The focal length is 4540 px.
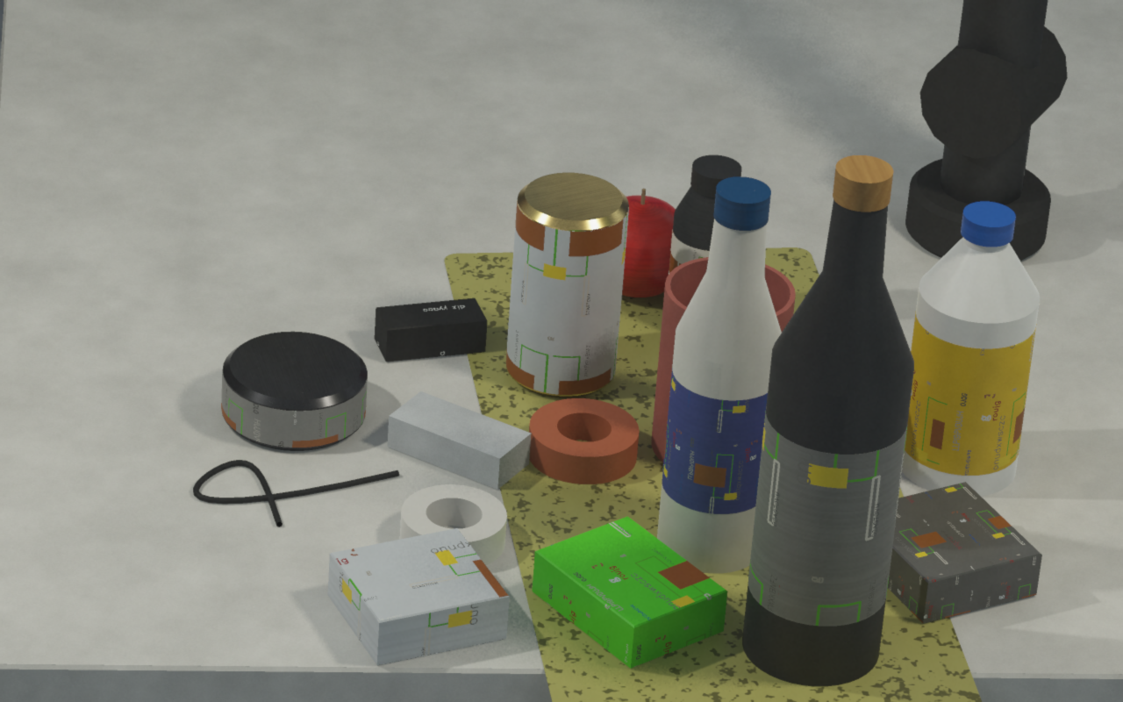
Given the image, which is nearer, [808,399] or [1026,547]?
[808,399]

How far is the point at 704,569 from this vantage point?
2.56m

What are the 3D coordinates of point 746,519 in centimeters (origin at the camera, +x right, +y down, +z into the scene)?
(10.4, 9.5, 255.0)

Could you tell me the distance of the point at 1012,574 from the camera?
2.55 meters

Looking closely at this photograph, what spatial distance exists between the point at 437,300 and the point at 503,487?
0.701 feet

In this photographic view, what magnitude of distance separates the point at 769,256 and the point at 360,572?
490 millimetres

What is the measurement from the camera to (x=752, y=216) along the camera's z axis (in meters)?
2.46

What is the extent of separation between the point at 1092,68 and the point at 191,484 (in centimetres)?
82.4

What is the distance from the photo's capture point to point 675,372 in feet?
8.26

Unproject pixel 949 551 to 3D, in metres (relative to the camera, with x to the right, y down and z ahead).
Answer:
(0.217, 0.112, 2.545)

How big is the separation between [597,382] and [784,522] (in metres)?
0.31

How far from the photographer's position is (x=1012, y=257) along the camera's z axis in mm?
2598

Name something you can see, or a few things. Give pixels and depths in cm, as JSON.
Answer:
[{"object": "box", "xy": [957, 555], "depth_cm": 254.2}]

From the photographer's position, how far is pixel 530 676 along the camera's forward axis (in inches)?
97.35

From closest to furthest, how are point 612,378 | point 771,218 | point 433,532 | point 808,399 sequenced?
point 808,399, point 433,532, point 612,378, point 771,218

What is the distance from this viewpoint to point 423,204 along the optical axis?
9.533 feet

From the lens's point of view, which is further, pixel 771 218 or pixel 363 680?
pixel 771 218

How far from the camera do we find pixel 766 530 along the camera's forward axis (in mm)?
2444
